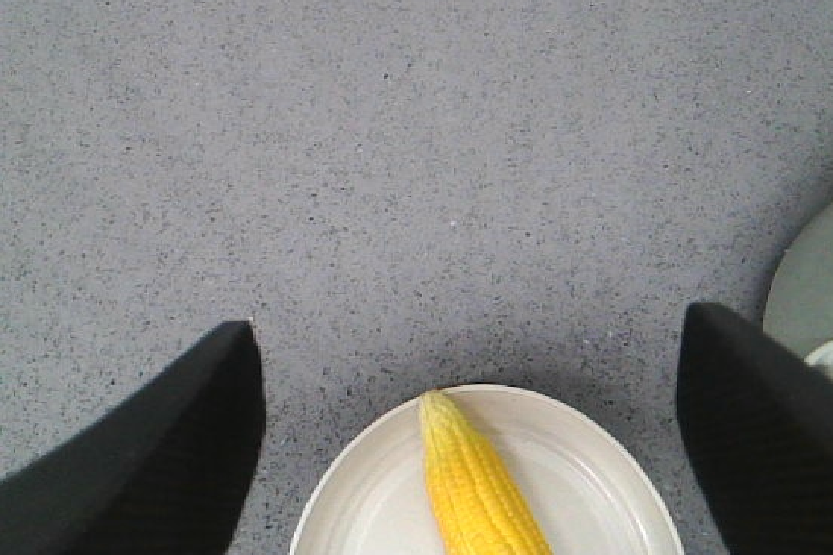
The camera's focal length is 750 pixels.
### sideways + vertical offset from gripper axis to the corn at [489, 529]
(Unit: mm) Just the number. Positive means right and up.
(14, -217)

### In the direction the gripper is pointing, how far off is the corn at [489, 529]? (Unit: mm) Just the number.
169

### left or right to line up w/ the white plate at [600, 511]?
right

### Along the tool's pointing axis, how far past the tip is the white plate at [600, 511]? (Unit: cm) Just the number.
20.0

